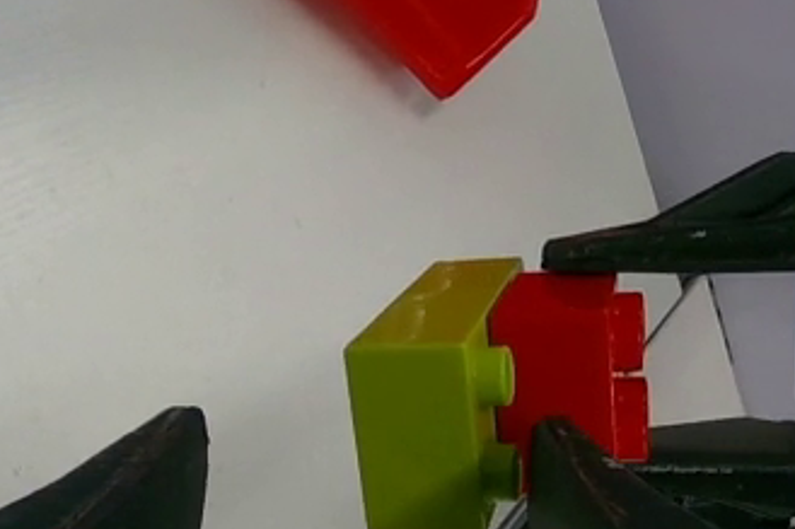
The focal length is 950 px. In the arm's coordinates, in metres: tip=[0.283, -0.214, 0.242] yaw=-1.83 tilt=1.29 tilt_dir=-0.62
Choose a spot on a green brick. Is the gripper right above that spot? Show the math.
Green brick: at (431, 382)
Where the gripper would land: (360, 430)
Gap right in the image ≈ -0.003 m
Gap up in the image ≈ 0.005 m
Image right, in the arm's axes = (cos(yaw), sin(yaw)) = (cos(-1.83), sin(-1.83)) = (-0.256, -0.967)
Image up, in the arm's axes = (-sin(yaw), cos(yaw)) = (0.967, -0.256)
Move = gap right × image right + gap up × image up = -0.003 × (-0.256, -0.967) + 0.005 × (0.967, -0.256) = (0.006, 0.002) m
Target = tip + move = (0.283, -0.214) + (0.006, 0.002) = (0.289, -0.212) m
Length of the move = √(0.006² + 0.002²) = 0.006 m
Lined up (within 0.02 m)? 0.006 < 0.02, so yes
